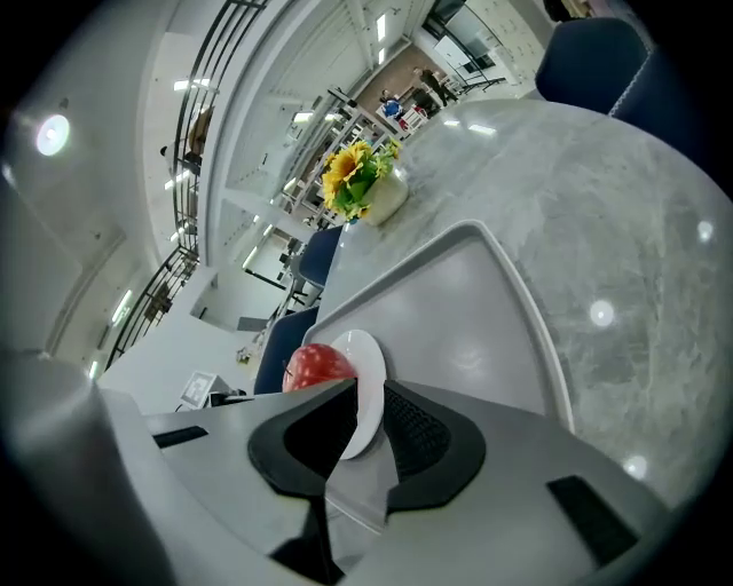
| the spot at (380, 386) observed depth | 15.3 cm. |
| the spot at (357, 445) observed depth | 13.3 cm. |
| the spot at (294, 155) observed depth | 195.9 cm. |
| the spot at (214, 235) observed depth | 272.7 cm. |
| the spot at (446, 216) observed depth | 21.9 cm. |
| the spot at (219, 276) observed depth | 369.8 cm. |
